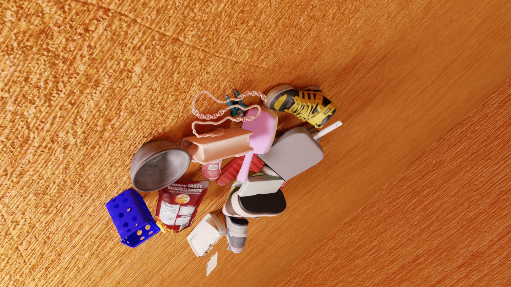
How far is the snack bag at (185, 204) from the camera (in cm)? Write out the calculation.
Edge pixels: (191, 181), (168, 233)
Physical span parallel to the image plane ≈ 16.8 cm
Span in pixels = √((191 − 168)² + (233 − 181)²) = 57 px
Focal length ≈ 370 px
Depth = focal length × physical span / span in pixels = 370 × 16.8 / 57 = 109.1 cm
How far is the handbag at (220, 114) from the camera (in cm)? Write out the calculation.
Edge pixels: (192, 100), (266, 100)
Physical span parallel to the image plane ≈ 18.3 cm
Span in pixels = 266 − 192 = 74 px
Depth = focal length × physical span / span in pixels = 370 × 18.3 / 74 = 91.5 cm
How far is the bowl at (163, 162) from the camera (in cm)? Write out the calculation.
Edge pixels: (130, 165), (189, 165)
Physical span parallel to the image plane ≈ 13.7 cm
Span in pixels = 189 − 130 = 59 px
Depth = focal length × physical span / span in pixels = 370 × 13.7 / 59 = 85.9 cm
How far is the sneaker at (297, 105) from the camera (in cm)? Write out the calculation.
Edge pixels: (270, 89), (333, 115)
Physical span parallel to the image plane ≈ 18.9 cm
Span in pixels = √((333 − 270)² + (115 − 89)²) = 68 px
Depth = focal length × physical span / span in pixels = 370 × 18.9 / 68 = 102.8 cm
